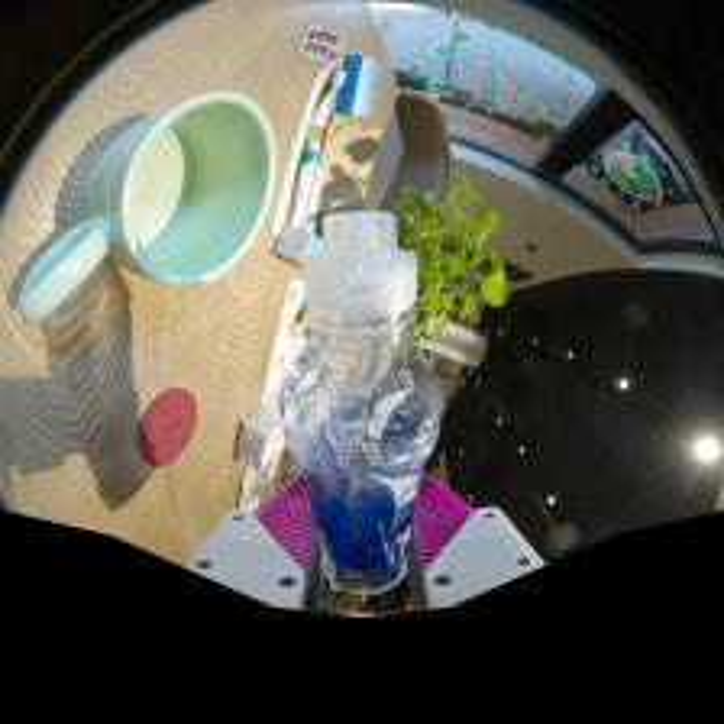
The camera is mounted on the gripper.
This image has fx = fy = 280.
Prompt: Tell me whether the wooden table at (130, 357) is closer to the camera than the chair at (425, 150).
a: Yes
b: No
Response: a

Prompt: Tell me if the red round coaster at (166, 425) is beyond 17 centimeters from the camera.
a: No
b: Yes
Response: b

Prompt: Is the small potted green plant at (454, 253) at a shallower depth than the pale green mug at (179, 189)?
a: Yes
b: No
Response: b

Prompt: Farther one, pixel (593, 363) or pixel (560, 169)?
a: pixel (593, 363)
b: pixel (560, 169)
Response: a

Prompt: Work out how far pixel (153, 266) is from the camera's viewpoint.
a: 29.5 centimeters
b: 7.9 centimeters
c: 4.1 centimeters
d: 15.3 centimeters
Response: b

